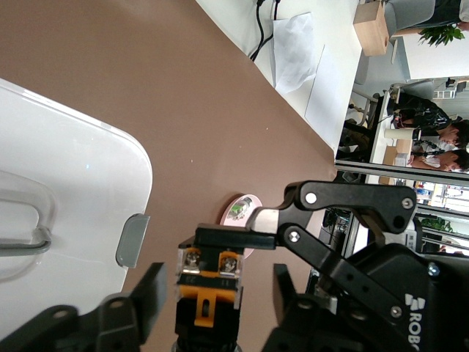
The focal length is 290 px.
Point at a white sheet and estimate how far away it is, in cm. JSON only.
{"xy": [294, 50], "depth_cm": 85.1}
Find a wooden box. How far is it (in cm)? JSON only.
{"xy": [372, 26], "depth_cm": 119.7}
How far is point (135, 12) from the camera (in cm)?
45.3
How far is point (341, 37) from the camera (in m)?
1.14
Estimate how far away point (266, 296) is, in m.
0.96
